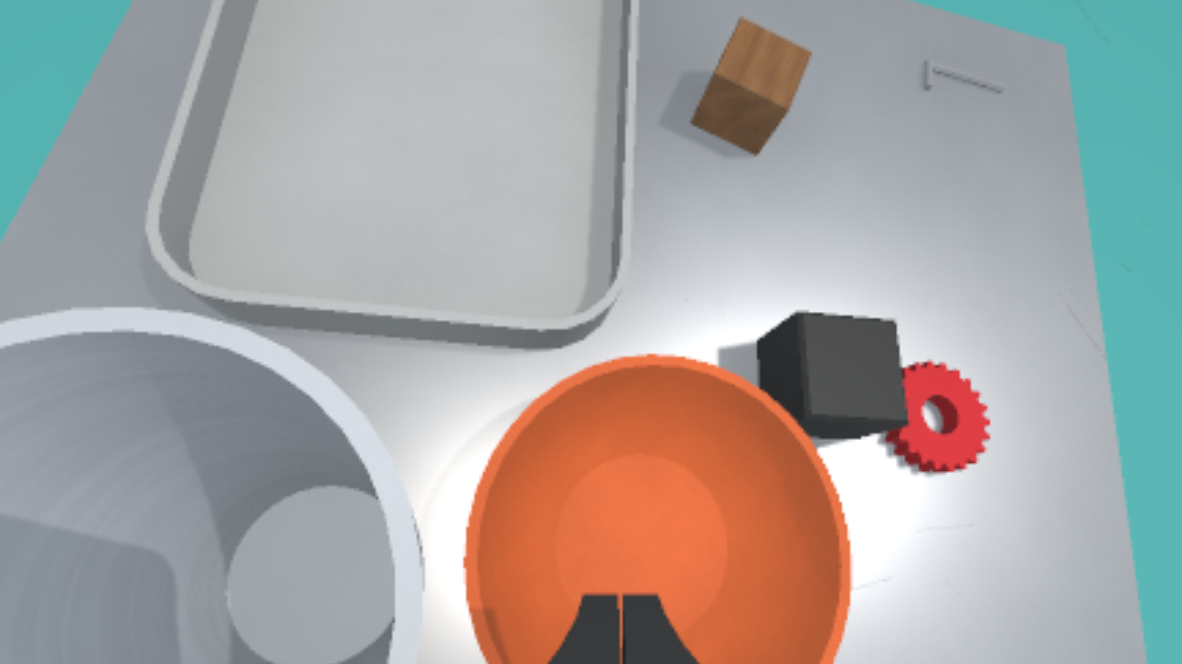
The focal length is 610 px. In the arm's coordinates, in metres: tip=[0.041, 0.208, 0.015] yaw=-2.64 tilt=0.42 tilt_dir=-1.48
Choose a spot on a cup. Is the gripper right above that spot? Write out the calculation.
Cup: at (149, 591)
Where the gripper would land: (570, 594)
Gap right in the picture: about -0.090 m
Gap up in the picture: about 0.005 m
Picture right, in the arm's axes = (cos(yaw), sin(yaw)) = (cos(-2.64), sin(-2.64)) = (-0.877, -0.481)
Picture up, in the arm's axes = (-sin(yaw), cos(yaw)) = (0.481, -0.877)
Move = gap right * picture right + gap up * picture up = -0.090 * (-0.877, -0.481) + 0.005 * (0.481, -0.877) = (0.081, 0.039) m
Target = tip + move = (0.041, 0.208) + (0.081, 0.039) = (0.122, 0.247) m
Distance to move = sqrt(0.081^2 + 0.039^2) = 0.090 m
Lined up (within 0.02 m)? 0.090 >= 0.02, so no
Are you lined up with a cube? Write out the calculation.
Cube: at (752, 86)
Where the gripper would land: (570, 594)
Gap right in the picture: about 0.055 m
Gap up in the picture: about 0.157 m
Picture right, in the arm's axes = (cos(yaw), sin(yaw)) = (cos(-2.64), sin(-2.64)) = (-0.877, -0.481)
Picture up, in the arm's axes = (-sin(yaw), cos(yaw)) = (0.481, -0.877)
Move = gap right * picture right + gap up * picture up = 0.055 * (-0.877, -0.481) + 0.157 * (0.481, -0.877) = (0.027, -0.164) m
Target = tip + move = (0.041, 0.208) + (0.027, -0.164) = (0.068, 0.044) m
Distance to move = sqrt(0.027^2 + (-0.164)^2) = 0.166 m
Lined up (within 0.02 m)? 0.166 >= 0.02, so no
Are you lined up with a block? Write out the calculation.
Block: at (835, 374)
Where the gripper would land: (570, 594)
Gap right in the picture: about 0.071 m
Gap up in the picture: about 0.058 m
Picture right, in the arm's axes = (cos(yaw), sin(yaw)) = (cos(-2.64), sin(-2.64)) = (-0.877, -0.481)
Picture up, in the arm's axes = (-sin(yaw), cos(yaw)) = (0.481, -0.877)
Move = gap right * picture right + gap up * picture up = 0.071 * (-0.877, -0.481) + 0.058 * (0.481, -0.877) = (-0.034, -0.085) m
Target = tip + move = (0.041, 0.208) + (-0.034, -0.085) = (0.007, 0.123) m
Distance to move = sqrt((-0.034)^2 + (-0.085)^2) = 0.092 m
Lined up (within 0.02 m)? 0.092 >= 0.02, so no
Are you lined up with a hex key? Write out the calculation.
Hex key: at (958, 75)
Where the gripper would land: (570, 594)
Gap right in the picture: about 0.162 m
Gap up in the picture: about 0.201 m
Picture right, in the arm's axes = (cos(yaw), sin(yaw)) = (cos(-2.64), sin(-2.64)) = (-0.877, -0.481)
Picture up, in the arm's axes = (-sin(yaw), cos(yaw)) = (0.481, -0.877)
Move = gap right * picture right + gap up * picture up = 0.162 * (-0.877, -0.481) + 0.201 * (0.481, -0.877) = (-0.045, -0.254) m
Target = tip + move = (0.041, 0.208) + (-0.045, -0.254) = (-0.004, -0.046) m
Distance to move = sqrt((-0.045)^2 + (-0.254)^2) = 0.258 m
Lined up (within 0.02 m)? 0.258 >= 0.02, so no
